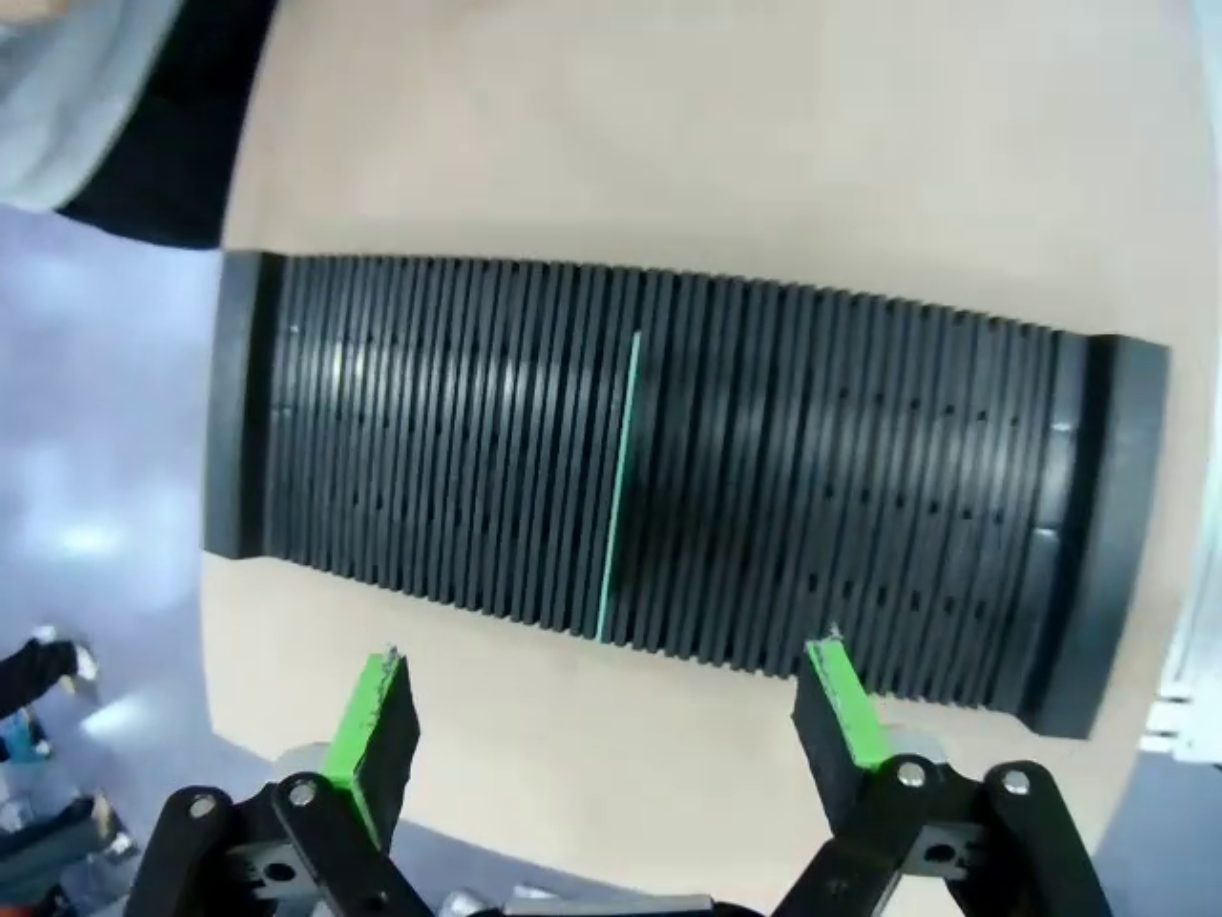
The real-world width of the rack is close to 17.8 cm.
The rack is at a depth of 29.0 cm.
